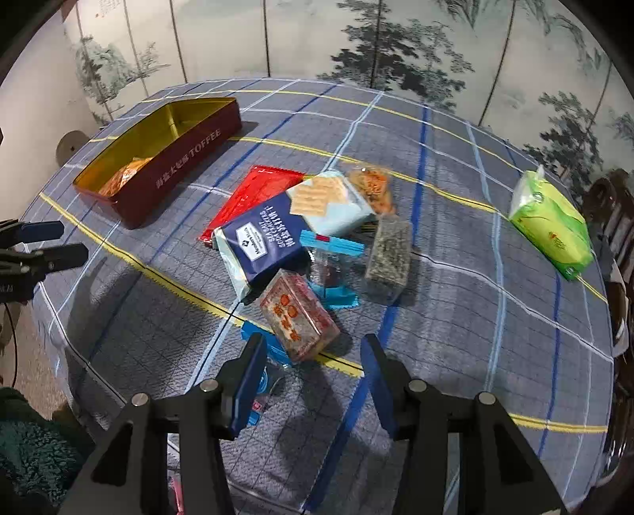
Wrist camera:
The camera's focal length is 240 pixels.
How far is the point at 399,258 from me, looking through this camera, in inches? 6.1 in
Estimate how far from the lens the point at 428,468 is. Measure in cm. 4.0 cm
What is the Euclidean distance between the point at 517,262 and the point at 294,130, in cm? 33.2 cm
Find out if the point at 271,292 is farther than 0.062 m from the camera Yes
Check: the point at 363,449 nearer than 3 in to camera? No
